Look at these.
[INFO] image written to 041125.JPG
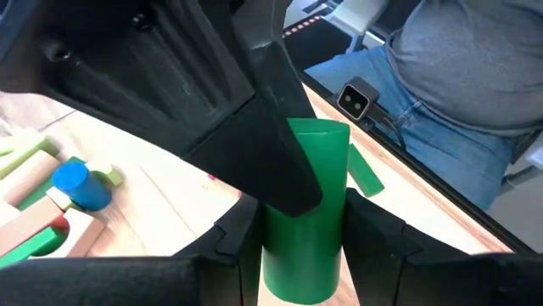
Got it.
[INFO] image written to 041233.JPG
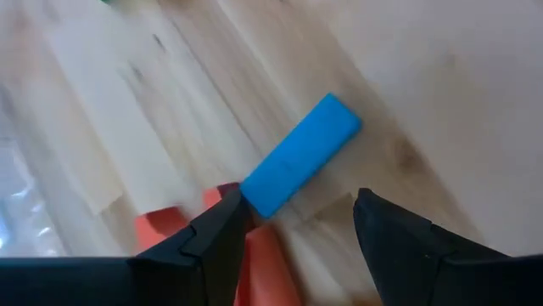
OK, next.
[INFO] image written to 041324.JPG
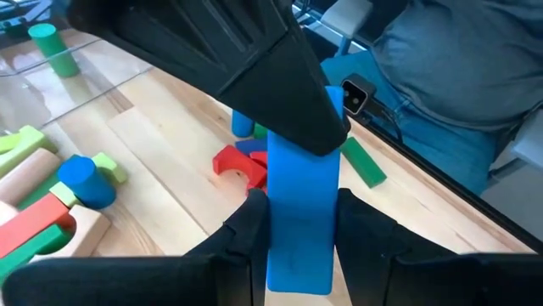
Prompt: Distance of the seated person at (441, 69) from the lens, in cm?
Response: Approx. 58.3 cm.

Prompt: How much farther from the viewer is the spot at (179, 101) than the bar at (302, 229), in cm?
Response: Approx. 30.5 cm.

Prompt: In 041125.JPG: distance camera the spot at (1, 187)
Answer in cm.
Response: Approx. 27.9 cm.

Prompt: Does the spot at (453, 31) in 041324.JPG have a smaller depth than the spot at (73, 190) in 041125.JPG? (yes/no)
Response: No.

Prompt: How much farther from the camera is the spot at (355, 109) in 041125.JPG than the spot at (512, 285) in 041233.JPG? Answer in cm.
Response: 35.3 cm.

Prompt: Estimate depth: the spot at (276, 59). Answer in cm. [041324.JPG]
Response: Approx. 7.5 cm.

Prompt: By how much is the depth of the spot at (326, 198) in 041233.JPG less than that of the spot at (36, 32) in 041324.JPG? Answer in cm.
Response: 19.2 cm.

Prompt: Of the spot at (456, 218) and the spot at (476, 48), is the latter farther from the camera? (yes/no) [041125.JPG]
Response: Yes.

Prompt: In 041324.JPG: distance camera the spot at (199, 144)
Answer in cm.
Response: Approx. 36.2 cm.

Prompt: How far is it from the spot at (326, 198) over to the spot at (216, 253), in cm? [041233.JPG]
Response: Approx. 10.2 cm.

